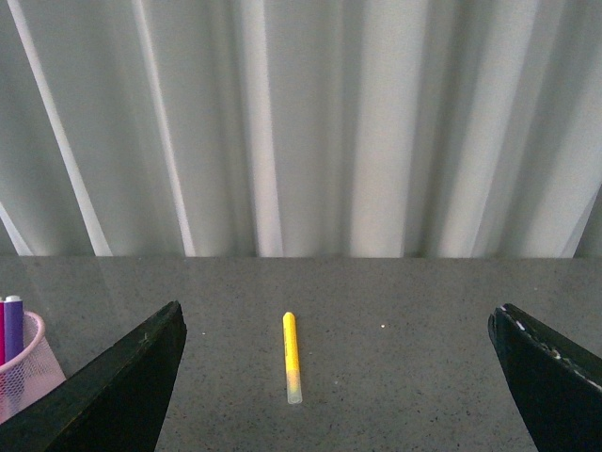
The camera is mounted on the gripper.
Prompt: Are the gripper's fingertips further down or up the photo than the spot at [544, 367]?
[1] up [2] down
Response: 1

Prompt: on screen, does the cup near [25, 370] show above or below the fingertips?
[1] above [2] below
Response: 2

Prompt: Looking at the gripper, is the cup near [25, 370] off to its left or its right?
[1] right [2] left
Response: 2

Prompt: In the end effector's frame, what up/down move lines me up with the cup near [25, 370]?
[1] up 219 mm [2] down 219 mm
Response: 2

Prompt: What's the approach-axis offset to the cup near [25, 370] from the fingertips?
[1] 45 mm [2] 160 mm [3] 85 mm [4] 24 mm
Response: 2

